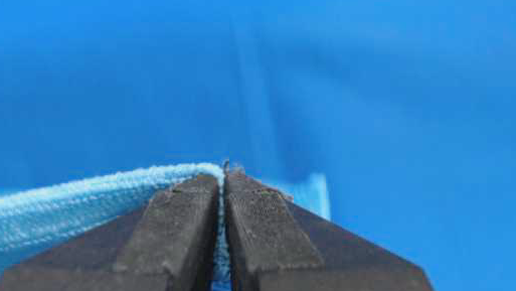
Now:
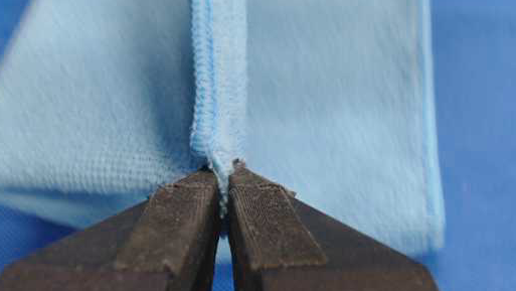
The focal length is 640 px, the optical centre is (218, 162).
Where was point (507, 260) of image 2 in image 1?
out of view
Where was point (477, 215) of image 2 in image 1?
out of view
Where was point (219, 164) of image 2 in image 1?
moved
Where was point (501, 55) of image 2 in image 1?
out of view
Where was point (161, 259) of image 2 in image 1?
on the gripper
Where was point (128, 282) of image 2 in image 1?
on the gripper
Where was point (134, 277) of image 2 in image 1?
on the gripper
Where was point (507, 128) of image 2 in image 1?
out of view
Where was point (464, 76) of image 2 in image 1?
out of view
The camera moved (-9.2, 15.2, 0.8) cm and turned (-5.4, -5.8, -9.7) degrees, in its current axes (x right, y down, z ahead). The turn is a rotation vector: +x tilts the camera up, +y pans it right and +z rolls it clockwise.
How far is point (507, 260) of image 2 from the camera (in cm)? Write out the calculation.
In image 1: out of view, so can't triangulate
Depth by eye ≈ 19.4 cm
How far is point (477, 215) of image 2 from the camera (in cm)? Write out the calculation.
In image 1: out of view, so can't triangulate
Depth by eye ≈ 20.0 cm
